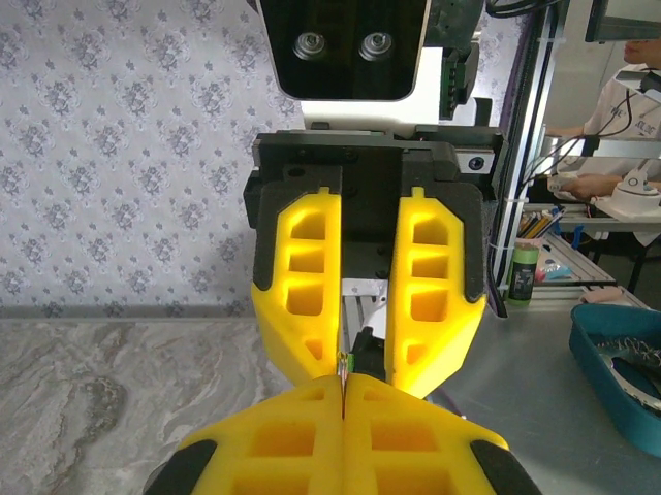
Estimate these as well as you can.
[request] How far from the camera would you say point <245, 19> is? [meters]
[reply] It's roughly 0.575m from the lens.
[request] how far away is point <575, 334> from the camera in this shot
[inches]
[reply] Roughly 23.6in from the viewpoint.
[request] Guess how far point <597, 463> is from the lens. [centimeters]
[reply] Approximately 46.1cm.
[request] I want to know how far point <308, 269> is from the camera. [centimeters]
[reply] The camera is 12.7cm from point <308, 269>.
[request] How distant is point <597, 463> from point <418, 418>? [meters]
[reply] I'd say 0.531m.
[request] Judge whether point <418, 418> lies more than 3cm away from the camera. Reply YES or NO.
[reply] YES
